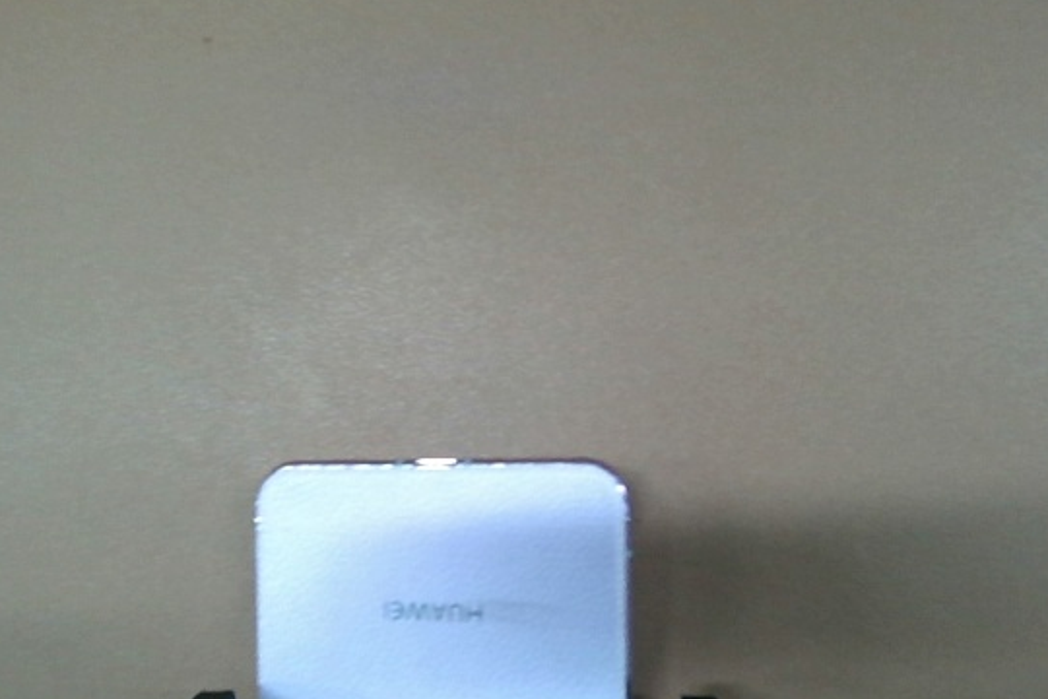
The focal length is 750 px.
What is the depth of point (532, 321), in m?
0.163
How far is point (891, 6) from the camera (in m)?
0.159
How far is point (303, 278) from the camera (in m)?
0.168
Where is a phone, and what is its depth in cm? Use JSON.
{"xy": [443, 663], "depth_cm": 14.8}
